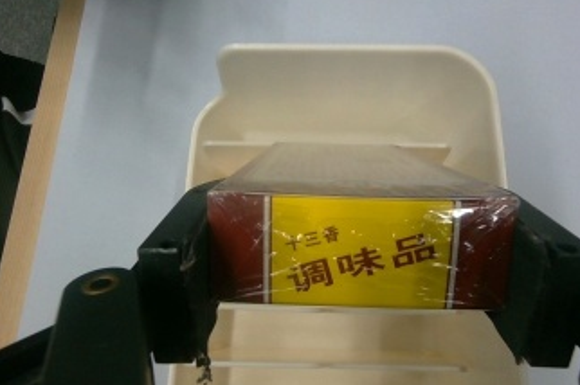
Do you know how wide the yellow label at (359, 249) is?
Approx. 2.1 centimetres
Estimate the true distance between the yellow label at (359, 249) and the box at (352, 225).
Approx. 0.5 centimetres
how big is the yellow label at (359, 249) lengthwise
Approx. 3.5 centimetres
